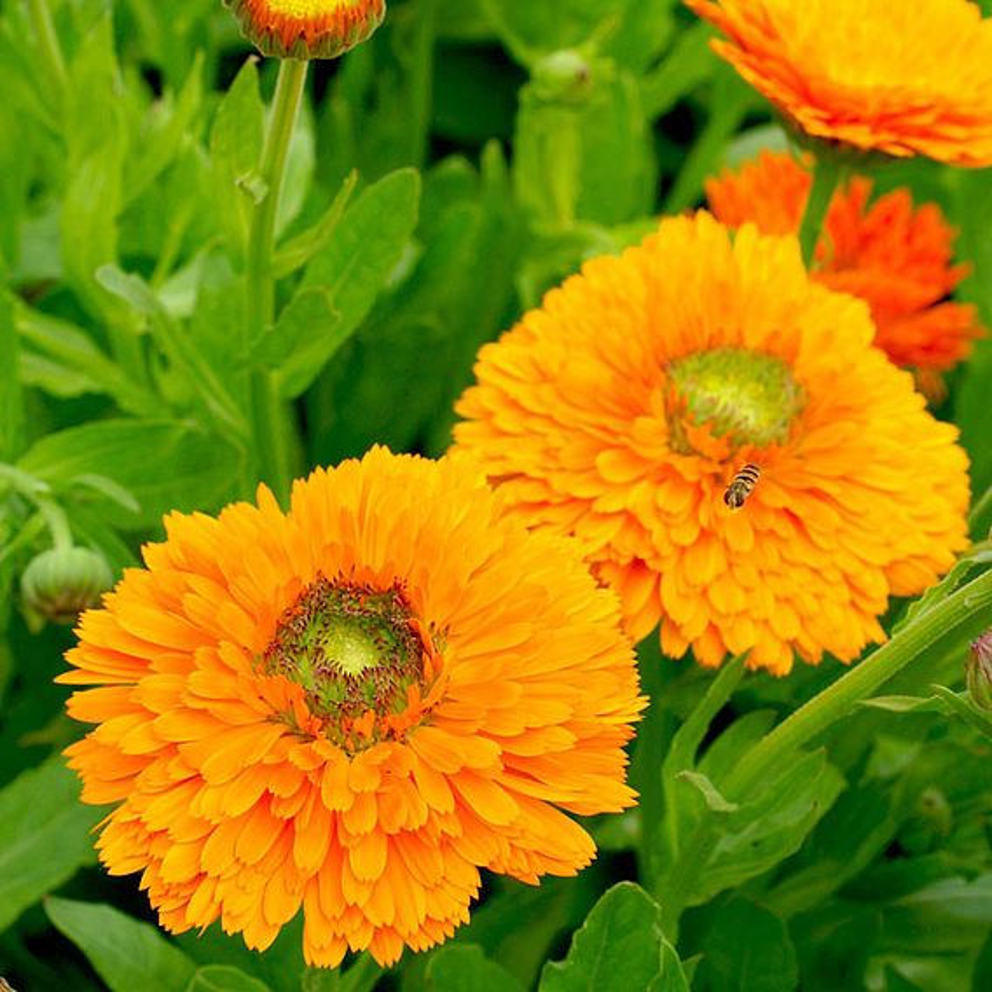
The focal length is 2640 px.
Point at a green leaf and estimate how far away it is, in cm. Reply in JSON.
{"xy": [348, 276], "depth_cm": 37.7}
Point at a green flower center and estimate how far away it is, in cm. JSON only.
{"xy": [350, 655], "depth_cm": 32.7}
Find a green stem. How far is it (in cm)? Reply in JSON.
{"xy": [266, 280], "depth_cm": 36.1}
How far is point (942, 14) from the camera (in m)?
0.395
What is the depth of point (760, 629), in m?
0.339
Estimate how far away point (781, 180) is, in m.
0.442
